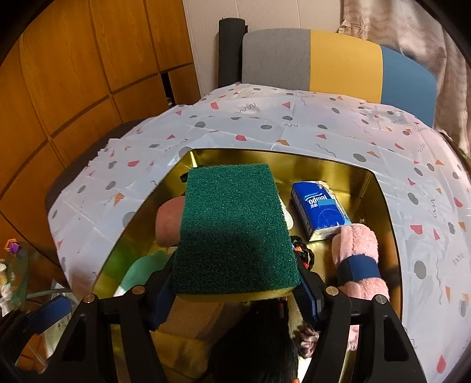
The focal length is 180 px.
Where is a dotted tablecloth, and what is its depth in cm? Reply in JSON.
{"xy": [324, 118], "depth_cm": 44.1}
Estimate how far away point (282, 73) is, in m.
0.716
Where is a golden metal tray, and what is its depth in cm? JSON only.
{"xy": [377, 190], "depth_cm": 17.0}
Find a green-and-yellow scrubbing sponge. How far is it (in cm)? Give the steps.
Location: (232, 227)
Endpoints: (179, 236), (288, 230)
Apparent size = √((288 - 179)² + (236 - 230)²) = 109 px
Actual size ≈ 6.5 cm
Distance = focal length × actual size / apparent size = 180 × 6.5 / 109 = 10.7 cm
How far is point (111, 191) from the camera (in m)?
0.317
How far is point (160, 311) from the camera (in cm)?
6.8
